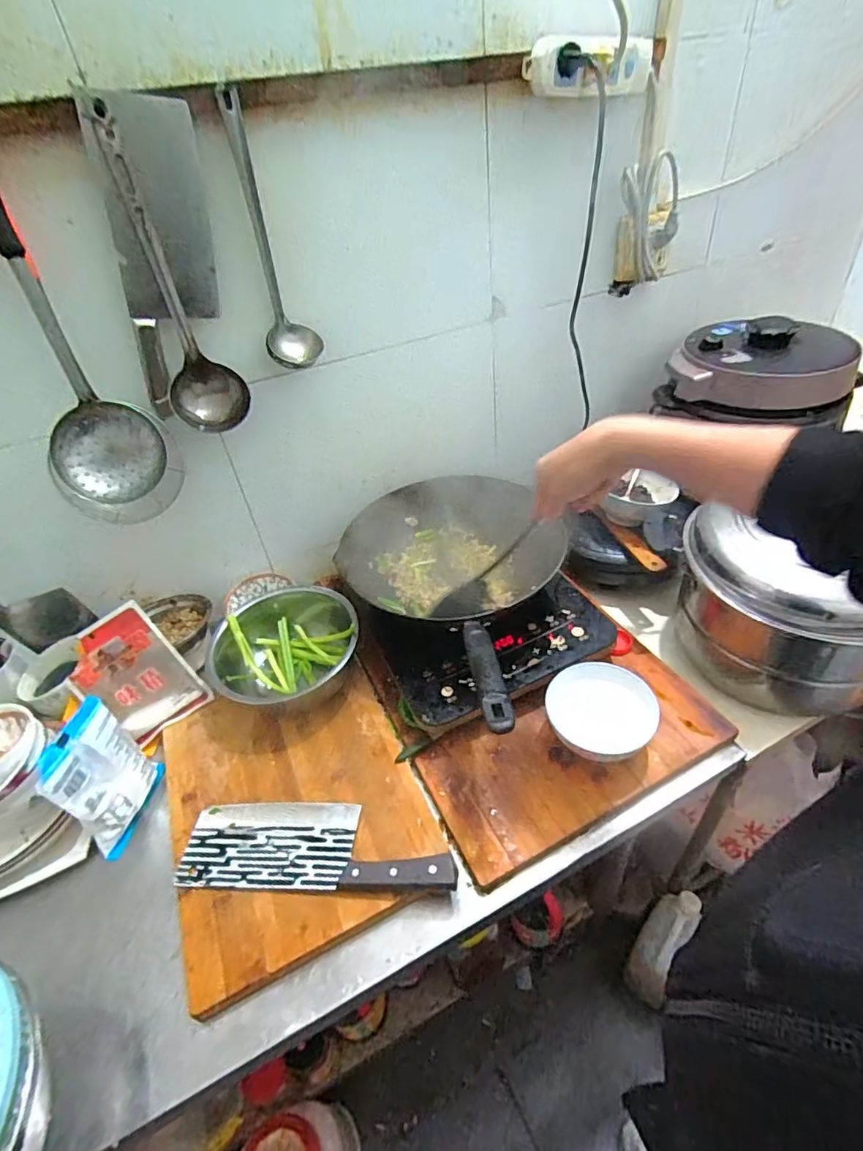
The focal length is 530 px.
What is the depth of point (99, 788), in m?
0.617
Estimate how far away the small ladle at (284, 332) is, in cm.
61.6
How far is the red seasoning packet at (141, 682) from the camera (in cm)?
71.7
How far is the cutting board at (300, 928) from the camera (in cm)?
64.2
